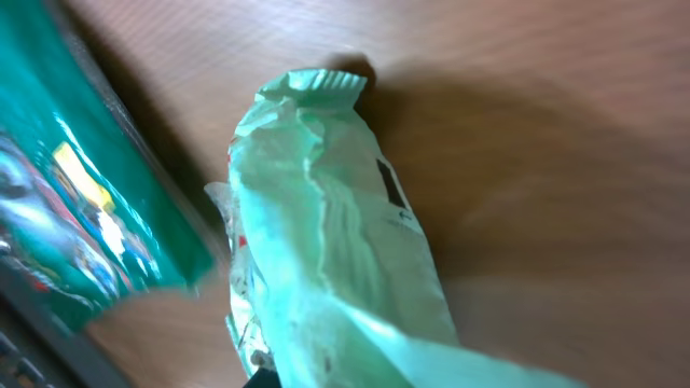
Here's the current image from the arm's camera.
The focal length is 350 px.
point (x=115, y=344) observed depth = 305 mm.
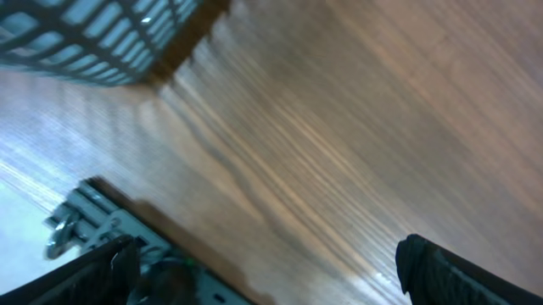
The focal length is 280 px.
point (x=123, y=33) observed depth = 198 mm.
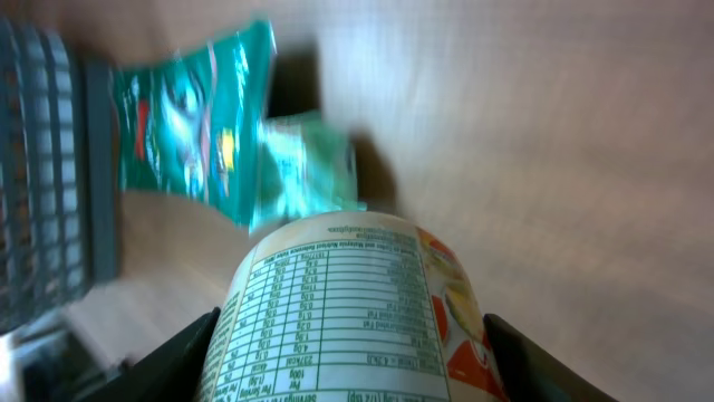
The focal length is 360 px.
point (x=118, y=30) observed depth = 442 mm.
